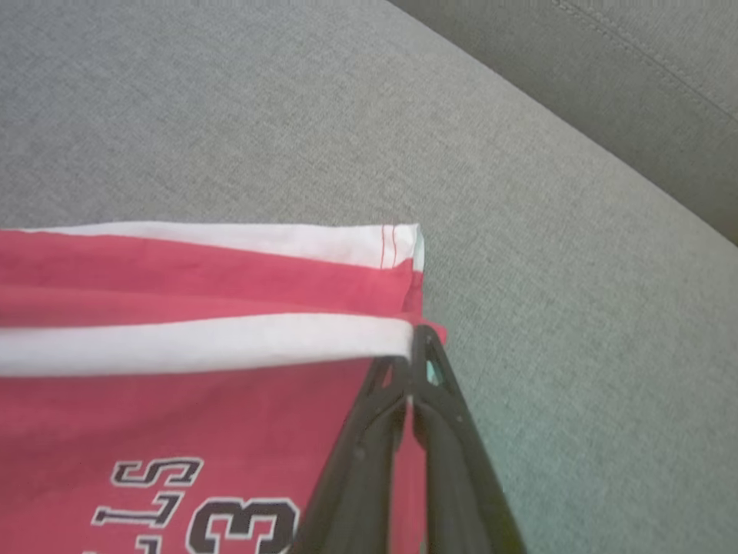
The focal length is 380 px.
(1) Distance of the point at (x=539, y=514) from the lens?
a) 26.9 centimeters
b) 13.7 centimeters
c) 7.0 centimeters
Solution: b)
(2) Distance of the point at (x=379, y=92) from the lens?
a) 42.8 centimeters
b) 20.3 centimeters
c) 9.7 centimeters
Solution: b)
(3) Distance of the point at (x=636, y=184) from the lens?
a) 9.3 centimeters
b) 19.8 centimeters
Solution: b)
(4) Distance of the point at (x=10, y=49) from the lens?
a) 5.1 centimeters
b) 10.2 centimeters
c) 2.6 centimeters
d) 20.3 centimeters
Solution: d)
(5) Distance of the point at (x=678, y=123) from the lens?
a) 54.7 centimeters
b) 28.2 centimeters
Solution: b)
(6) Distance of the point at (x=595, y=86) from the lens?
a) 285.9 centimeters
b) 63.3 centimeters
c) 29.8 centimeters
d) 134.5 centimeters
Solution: c)
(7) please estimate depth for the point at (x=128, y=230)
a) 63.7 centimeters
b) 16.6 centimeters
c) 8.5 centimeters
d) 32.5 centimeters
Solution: b)
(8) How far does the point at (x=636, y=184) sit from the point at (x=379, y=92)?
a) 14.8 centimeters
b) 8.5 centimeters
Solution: a)
